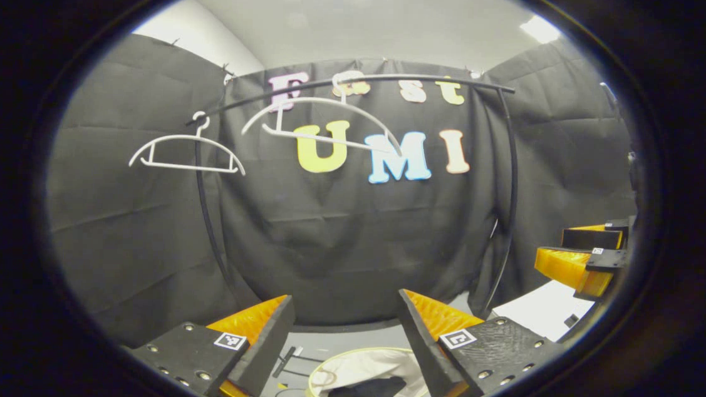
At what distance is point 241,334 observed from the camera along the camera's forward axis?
7.2cm

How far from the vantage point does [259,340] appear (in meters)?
0.07

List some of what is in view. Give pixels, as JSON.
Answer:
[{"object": "round yellow-rimmed laundry hamper", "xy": [368, 382]}]

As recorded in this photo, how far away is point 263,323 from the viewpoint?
0.299 feet

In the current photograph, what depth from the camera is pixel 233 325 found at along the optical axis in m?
0.08
